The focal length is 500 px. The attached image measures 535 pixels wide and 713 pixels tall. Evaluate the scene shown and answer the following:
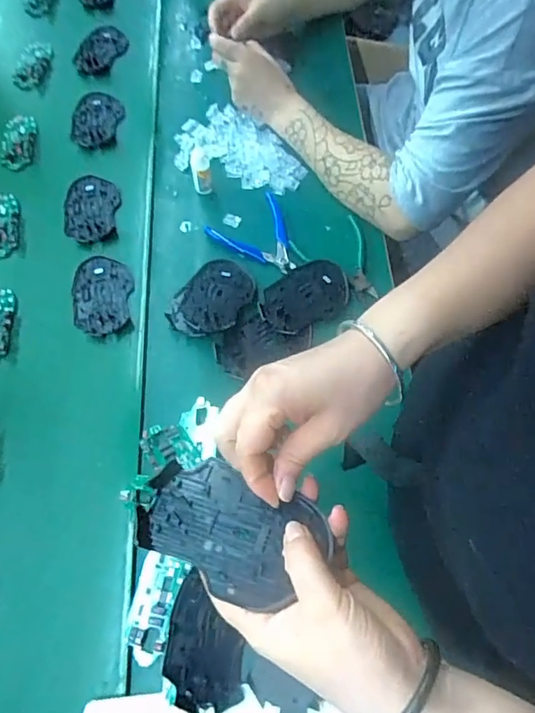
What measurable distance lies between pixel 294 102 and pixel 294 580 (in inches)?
24.01

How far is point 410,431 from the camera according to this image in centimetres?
35.4

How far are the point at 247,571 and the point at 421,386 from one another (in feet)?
0.545

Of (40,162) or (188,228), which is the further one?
(40,162)

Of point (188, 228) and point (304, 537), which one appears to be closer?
point (304, 537)

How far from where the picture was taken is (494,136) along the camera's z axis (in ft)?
1.831

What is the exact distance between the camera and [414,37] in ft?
2.496

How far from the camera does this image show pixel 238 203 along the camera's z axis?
0.664 m

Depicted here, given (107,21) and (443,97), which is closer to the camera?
(443,97)

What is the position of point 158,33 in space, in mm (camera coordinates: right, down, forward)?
(-172, -513, 796)

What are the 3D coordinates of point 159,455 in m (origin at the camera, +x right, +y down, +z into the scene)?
(-0.109, 0.099, 0.505)

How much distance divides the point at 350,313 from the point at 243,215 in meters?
0.199

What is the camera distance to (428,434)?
32.7 cm

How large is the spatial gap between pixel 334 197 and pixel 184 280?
22.6 centimetres

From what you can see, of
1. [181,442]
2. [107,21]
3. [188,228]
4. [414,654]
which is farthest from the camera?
[107,21]

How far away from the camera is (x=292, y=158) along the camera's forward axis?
27.12 inches

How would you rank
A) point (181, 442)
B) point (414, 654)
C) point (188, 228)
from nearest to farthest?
point (414, 654)
point (181, 442)
point (188, 228)

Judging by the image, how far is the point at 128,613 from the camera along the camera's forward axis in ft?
1.523

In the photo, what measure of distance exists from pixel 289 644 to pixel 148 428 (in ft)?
1.006

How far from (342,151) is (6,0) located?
2.166 feet

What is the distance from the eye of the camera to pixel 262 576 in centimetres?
28.9

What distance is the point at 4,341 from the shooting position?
0.587 metres

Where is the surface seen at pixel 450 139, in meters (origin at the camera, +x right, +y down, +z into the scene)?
(0.201, -0.239, 0.552)
